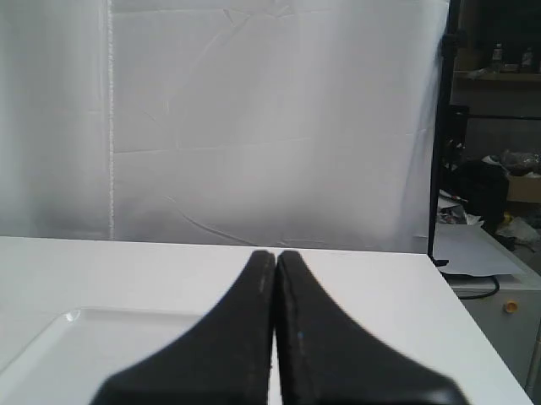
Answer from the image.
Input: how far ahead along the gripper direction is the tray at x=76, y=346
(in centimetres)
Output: 28.0
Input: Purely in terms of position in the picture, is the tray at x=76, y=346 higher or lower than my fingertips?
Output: lower
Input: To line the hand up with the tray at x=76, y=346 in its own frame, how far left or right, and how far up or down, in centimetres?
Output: 21.4 to the left and 25.8 down
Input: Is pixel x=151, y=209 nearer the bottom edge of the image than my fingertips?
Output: no
